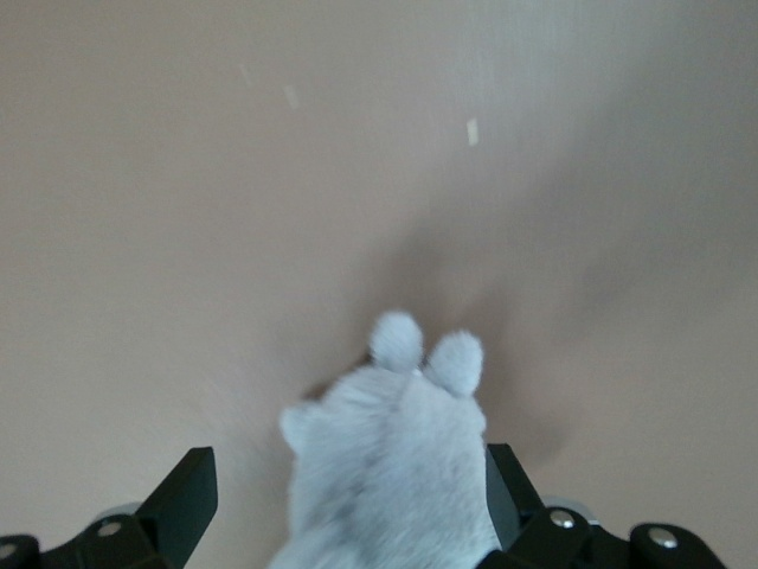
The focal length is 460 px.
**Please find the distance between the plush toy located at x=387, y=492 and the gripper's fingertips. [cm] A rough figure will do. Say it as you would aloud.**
Three centimetres

